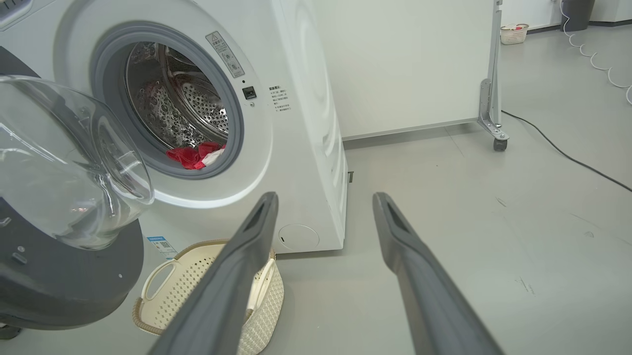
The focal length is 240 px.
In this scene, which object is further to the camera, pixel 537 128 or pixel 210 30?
pixel 537 128

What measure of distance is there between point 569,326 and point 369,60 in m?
0.91

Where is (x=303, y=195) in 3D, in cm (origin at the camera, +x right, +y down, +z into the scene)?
(-2.5, -0.3, 52.3)

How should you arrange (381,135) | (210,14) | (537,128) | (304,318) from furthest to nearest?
(381,135), (537,128), (304,318), (210,14)

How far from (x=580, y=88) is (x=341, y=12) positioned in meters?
0.88

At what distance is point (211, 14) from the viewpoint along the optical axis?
0.35 m

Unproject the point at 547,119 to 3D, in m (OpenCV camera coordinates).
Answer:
(0.749, -0.253, 0.756)

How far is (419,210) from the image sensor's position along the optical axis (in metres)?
0.67

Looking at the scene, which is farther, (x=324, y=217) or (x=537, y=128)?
(x=537, y=128)

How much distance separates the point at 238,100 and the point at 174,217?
1.248 ft

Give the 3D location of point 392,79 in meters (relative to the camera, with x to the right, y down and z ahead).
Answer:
(0.291, -0.450, 0.918)

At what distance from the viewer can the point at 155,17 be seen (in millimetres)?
368

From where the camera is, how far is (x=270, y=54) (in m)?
0.37

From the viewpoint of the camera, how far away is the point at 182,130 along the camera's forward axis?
0.58 m

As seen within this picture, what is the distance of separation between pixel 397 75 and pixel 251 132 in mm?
708

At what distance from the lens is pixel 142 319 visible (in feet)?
1.39

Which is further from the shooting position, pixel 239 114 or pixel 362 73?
pixel 362 73

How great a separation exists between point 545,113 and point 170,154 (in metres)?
1.14

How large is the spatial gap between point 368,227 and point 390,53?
2.104ft

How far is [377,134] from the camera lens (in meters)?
1.07

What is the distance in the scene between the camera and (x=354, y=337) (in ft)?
1.53

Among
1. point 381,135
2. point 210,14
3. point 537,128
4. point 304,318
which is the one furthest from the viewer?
point 381,135

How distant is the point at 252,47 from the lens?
1.206ft
